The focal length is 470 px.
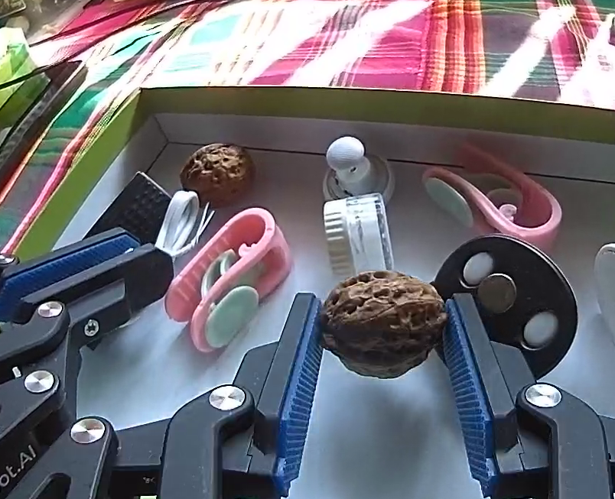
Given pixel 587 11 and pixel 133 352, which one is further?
pixel 587 11

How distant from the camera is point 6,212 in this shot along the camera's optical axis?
9.56 inches

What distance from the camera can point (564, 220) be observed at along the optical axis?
0.147 metres

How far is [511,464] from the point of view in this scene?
6.8cm

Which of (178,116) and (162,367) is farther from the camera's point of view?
(178,116)

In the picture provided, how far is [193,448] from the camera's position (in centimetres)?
7.3

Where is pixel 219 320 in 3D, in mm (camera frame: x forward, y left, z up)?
(149, 29, -23)

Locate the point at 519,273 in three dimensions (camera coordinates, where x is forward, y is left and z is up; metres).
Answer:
(0.116, -0.055, -0.007)

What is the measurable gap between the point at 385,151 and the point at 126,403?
5.33 inches

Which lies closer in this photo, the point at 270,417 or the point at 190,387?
the point at 270,417

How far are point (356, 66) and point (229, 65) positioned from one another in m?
0.079

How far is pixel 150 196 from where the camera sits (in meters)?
0.173

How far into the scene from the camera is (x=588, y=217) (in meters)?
0.144

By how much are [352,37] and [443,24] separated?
0.054 m

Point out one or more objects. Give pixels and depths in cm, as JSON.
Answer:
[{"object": "white knob", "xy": [350, 166], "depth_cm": 14.9}, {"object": "black disc", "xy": [535, 288], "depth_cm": 11.2}, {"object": "white cardboard box", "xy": [382, 108], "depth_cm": 16.3}, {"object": "brown walnut", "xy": [385, 327], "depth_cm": 10.7}, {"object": "white jar", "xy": [354, 230], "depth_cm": 13.8}]

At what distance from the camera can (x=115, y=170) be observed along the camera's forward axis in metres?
0.200

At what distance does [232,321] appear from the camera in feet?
0.500

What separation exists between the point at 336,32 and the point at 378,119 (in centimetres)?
12.0
